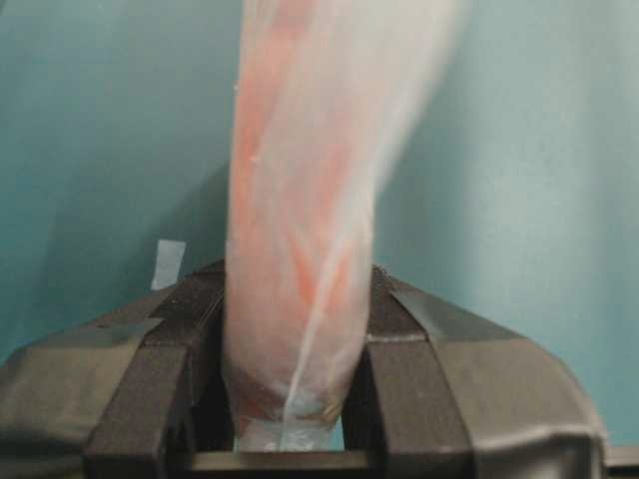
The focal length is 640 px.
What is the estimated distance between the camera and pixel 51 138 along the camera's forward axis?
0.189m

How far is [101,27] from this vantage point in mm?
194

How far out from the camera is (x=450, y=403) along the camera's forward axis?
7.2 cm

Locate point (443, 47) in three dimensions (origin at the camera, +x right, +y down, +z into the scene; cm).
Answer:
(4.5, -6.2, 21.1)

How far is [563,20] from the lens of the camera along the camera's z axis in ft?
0.714

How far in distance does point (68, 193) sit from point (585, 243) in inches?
6.18

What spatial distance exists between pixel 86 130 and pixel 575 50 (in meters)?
0.163

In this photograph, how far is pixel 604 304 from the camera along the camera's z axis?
191 millimetres

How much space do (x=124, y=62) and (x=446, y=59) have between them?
0.340ft

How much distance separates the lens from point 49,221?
183mm

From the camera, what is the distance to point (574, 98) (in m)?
0.212

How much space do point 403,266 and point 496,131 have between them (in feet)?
0.184

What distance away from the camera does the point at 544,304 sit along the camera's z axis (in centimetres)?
19.0

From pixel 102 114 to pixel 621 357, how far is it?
6.74 inches

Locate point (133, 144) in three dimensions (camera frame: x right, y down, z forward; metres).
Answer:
(-0.053, -0.027, 0.191)

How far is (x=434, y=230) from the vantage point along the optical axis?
194 millimetres

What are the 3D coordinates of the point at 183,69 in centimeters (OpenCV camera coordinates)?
(-3.9, -5.1, 19.7)

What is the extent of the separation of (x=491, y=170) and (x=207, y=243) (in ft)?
0.302
